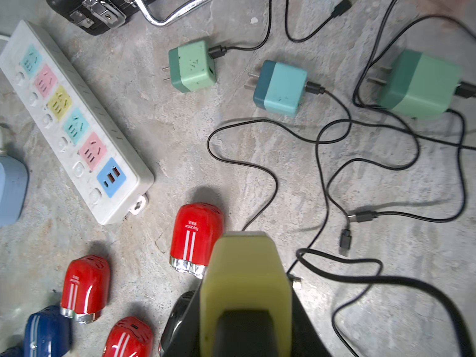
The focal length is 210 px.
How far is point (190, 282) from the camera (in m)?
0.249
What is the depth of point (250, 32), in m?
0.244
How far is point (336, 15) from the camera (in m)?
0.217
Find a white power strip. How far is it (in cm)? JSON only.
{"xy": [110, 174], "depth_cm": 24.8}
